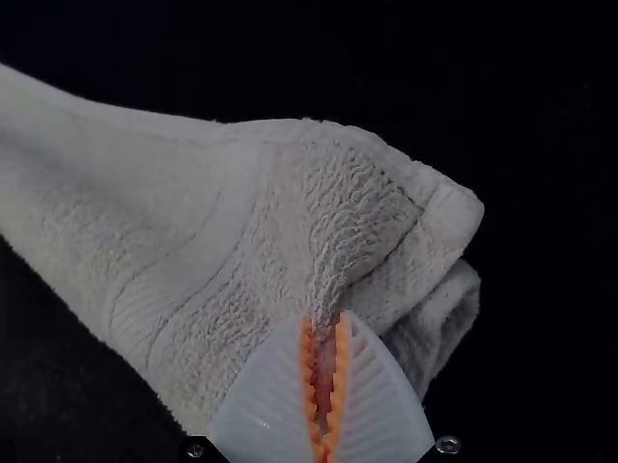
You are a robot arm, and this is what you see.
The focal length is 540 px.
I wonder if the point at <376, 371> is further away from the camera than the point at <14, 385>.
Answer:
no
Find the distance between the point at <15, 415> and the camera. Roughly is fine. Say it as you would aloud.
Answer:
twenty-five centimetres
